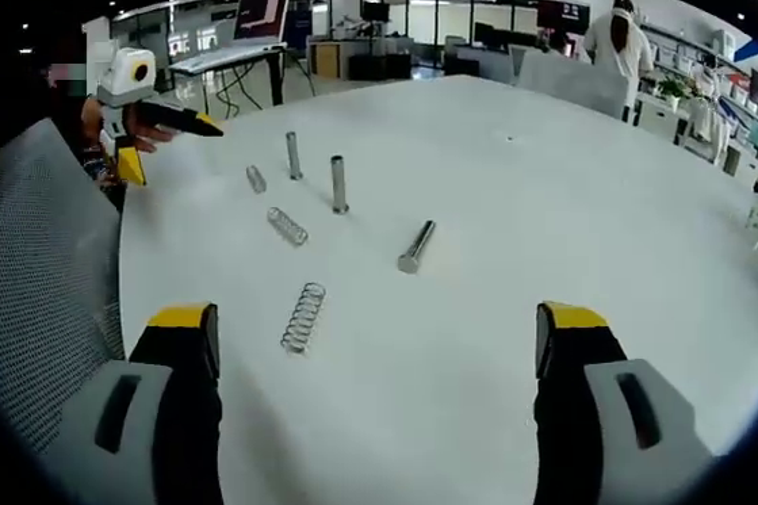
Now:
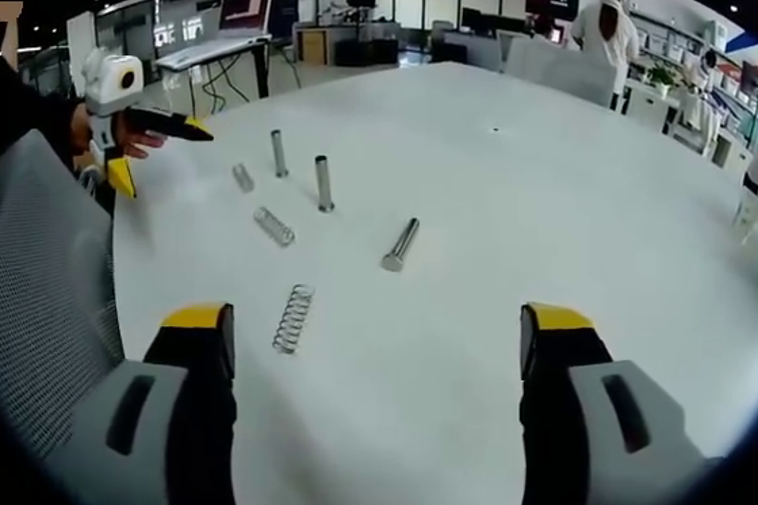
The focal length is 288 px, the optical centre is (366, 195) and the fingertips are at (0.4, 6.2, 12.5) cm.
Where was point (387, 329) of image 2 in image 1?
[402, 330]
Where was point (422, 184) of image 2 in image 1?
[437, 190]
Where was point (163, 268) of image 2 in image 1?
[170, 264]
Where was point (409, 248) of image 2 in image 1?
[425, 250]
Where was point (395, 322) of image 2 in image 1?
[410, 324]
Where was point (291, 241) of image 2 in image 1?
[304, 241]
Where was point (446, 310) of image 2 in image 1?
[461, 312]
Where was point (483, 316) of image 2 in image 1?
[499, 317]
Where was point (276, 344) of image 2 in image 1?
[285, 342]
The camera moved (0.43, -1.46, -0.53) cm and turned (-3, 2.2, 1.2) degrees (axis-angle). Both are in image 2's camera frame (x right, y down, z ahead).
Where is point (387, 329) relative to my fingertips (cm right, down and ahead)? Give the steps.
Same point in image 1: (402, 330)
Lens distortion: small
With the camera's turn undone = (402, 330) rotated by (3, -2.2, -1.2) degrees = (393, 311)
Shift in y = 311 - 329 = -18 px
Pixels from centre = 311 - 195 = 116 px
Depth = (focal length × move down - pixels from centre × move ahead) / shift = (288 × (-1.46) - 116 × (-0.53)) / (-18) = (-420.48 - (-61.48)) / (-18) = -359 / (-18) = 19.9 cm
Right of the camera ≈ 1.6 cm
Down from the camera ≈ 10.1 cm
From the fingertips = (right, down, depth) - fingertips = (1.6, 10.1, 19.9) - (0.4, 6.2, 12.5) = (1.2, 3.9, 7.4) cm
Would closing now pinch that exact spot? no
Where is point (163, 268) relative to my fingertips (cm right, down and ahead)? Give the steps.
Same point in image 1: (170, 264)
Lens distortion: too large to triangulate
Depth ≈ 23.2 cm
Right of the camera ≈ -20.6 cm
Down from the camera ≈ 7.5 cm
From the fingertips = (right, down, depth) - fingertips = (-20.6, 7.5, 23.2) - (0.4, 6.2, 12.5) = (-21.0, 1.3, 10.7) cm
Would closing now pinch that exact spot? no
